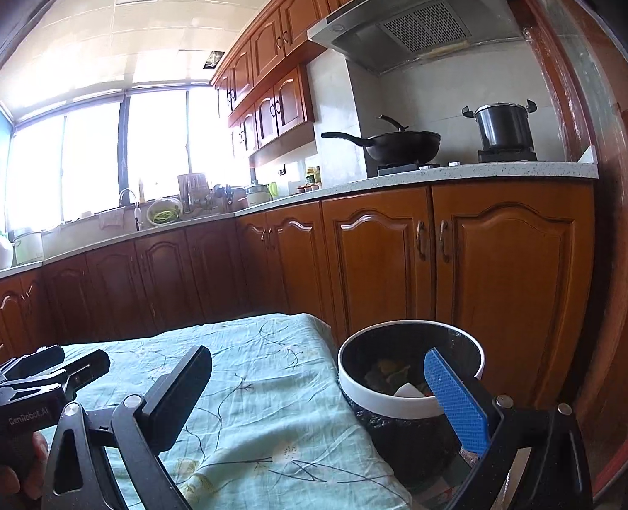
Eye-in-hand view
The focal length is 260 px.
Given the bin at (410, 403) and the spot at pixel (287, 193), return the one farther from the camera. spot at pixel (287, 193)
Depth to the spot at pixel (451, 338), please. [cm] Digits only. 34.4
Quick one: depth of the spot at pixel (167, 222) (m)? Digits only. 1.727
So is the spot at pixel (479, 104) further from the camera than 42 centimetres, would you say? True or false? true
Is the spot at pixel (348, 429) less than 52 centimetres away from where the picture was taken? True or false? true
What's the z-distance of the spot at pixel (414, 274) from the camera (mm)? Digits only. 717
